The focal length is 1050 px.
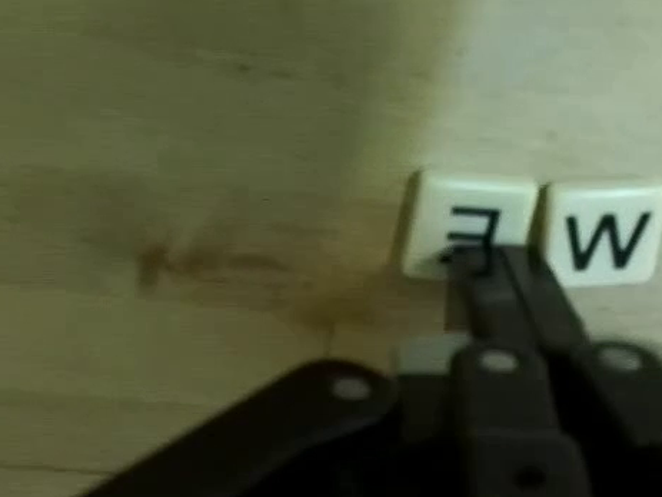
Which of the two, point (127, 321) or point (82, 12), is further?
point (127, 321)

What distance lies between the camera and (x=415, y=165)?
0.163 meters

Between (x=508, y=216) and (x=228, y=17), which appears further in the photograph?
(x=508, y=216)

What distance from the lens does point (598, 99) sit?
0.522 feet

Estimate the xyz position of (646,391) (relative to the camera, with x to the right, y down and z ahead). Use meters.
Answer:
(0.036, 0.016, 0.123)

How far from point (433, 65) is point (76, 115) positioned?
53 millimetres

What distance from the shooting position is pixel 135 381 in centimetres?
18.5

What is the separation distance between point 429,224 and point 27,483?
3.61 inches

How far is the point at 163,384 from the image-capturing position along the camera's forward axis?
0.609 feet

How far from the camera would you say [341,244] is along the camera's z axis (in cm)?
17.1

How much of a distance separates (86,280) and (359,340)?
0.048 meters

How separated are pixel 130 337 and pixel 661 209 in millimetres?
90

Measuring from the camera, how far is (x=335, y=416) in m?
0.115

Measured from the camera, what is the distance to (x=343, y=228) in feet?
0.556

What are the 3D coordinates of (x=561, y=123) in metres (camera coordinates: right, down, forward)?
(0.035, -0.019, 0.161)

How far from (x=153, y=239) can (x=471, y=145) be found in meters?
0.052

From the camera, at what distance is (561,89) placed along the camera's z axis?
158mm

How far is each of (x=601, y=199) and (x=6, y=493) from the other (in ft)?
0.398

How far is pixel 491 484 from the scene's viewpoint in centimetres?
9.7

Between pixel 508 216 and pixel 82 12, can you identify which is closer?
pixel 82 12

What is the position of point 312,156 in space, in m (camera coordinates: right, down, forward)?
(-0.003, -0.014, 0.161)
